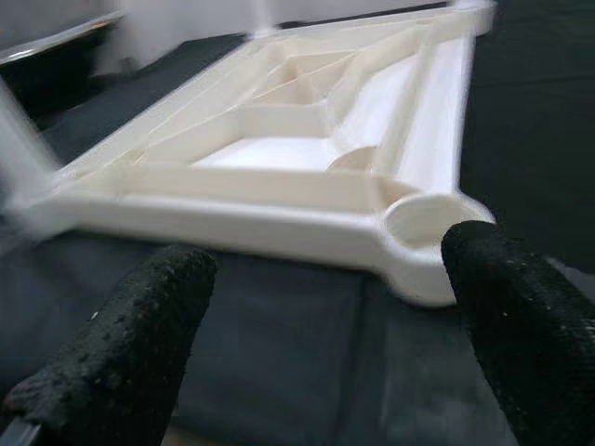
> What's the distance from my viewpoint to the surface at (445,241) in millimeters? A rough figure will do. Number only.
101
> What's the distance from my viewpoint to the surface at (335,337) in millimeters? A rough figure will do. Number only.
219
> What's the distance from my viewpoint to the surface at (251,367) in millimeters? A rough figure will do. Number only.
216
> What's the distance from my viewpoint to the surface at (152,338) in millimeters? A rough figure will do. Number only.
68
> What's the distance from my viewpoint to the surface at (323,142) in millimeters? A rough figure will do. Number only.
368
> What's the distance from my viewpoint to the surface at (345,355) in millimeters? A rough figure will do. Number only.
209
